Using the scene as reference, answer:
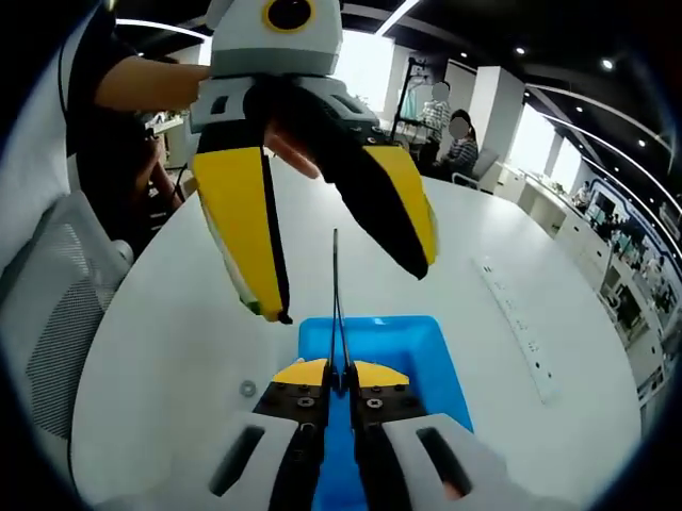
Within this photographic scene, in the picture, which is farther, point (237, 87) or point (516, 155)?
point (516, 155)

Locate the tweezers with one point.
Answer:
(338,309)

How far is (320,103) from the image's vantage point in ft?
0.27

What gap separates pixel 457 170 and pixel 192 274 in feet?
6.96

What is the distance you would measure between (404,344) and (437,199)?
474 millimetres

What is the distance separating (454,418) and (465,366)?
0.302ft

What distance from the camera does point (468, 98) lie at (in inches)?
115.56

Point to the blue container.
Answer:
[396, 352]

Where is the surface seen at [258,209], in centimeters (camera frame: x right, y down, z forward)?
(-2.3, -1.4, 5.9)

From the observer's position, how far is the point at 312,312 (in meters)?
0.24

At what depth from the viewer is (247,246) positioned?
56 millimetres

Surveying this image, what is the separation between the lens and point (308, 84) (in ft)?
0.29

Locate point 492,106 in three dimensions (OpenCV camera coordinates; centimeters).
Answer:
(250.6, -255.8, 244.2)

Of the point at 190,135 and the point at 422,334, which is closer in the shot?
the point at 190,135

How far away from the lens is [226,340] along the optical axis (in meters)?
0.19

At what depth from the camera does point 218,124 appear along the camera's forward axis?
0.208ft

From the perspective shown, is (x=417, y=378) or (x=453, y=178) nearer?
(x=417, y=378)

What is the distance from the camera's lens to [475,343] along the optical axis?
0.23 metres

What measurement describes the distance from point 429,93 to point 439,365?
1.98 metres
